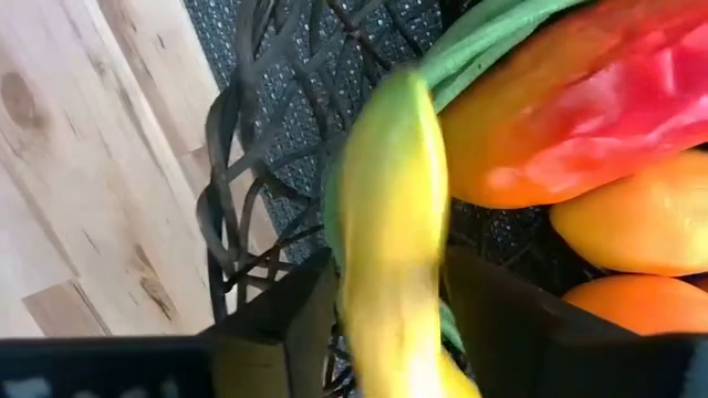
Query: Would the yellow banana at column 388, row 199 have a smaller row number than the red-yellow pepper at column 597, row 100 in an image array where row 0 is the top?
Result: no
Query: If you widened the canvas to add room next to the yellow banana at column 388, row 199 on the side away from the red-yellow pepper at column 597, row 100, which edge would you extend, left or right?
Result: left
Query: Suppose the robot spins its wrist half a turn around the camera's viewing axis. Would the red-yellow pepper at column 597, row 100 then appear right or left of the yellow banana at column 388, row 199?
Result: left
